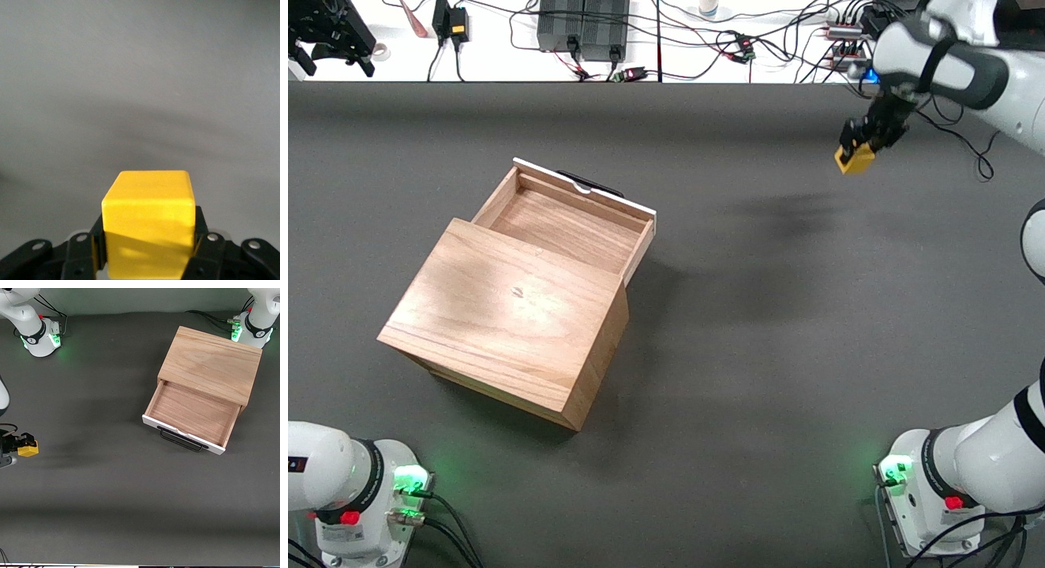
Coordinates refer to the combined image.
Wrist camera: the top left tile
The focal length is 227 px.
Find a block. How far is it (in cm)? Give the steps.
Position in the image: (148, 224)
Endpoints: (102, 224), (195, 224)
Span in the image = 195 - 102 = 93 px
Actual span ≈ 4.9 cm
Depth = focal length * actual span / span in the image = 227 * 4.9 / 93 = 12.0 cm
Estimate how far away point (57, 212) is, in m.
0.424
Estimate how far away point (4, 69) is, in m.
0.372
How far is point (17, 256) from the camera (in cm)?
10.0
